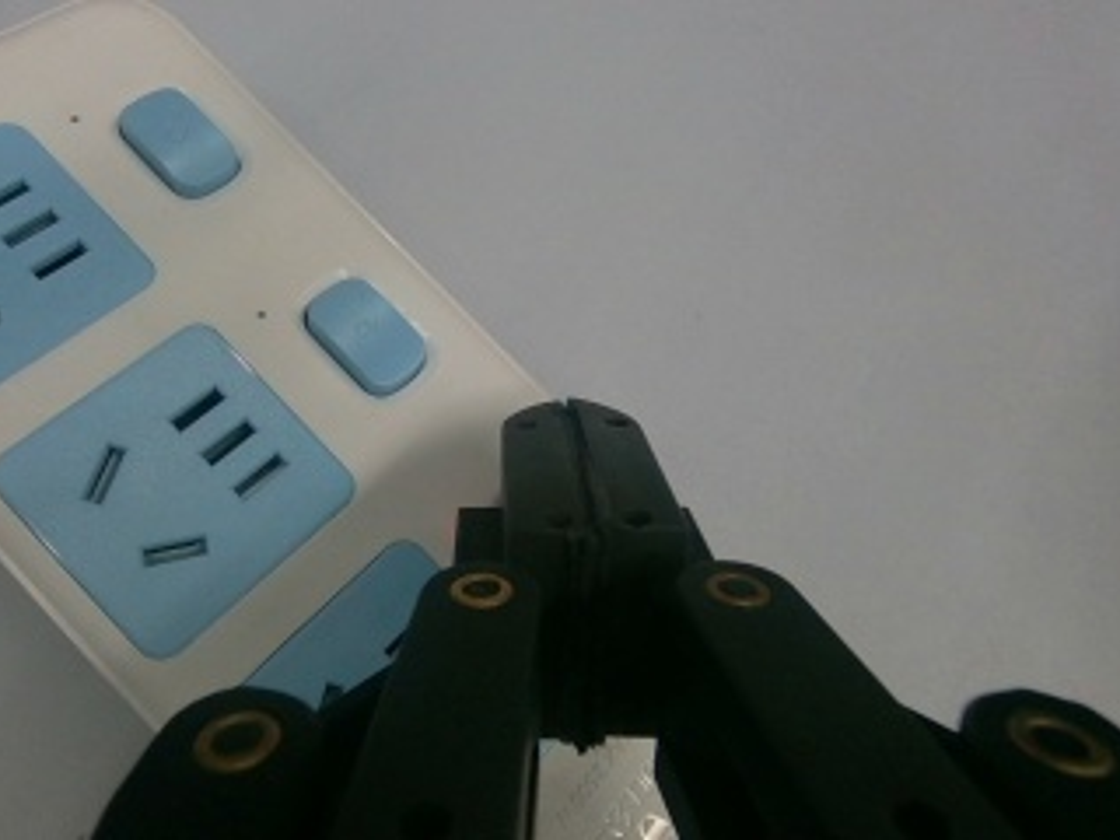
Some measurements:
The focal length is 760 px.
The width of the small blue switch @ (166, 127) is 1.2 cm.
From the look of it, the power strip @ (197, 397) is 10.4 cm from the camera.
The estimate for the length of the small blue switch @ (166, 127) is 1.9 cm.
The power strip @ (197, 397) and the small blue switch @ (166, 127) sit about 4.4 cm from each other.
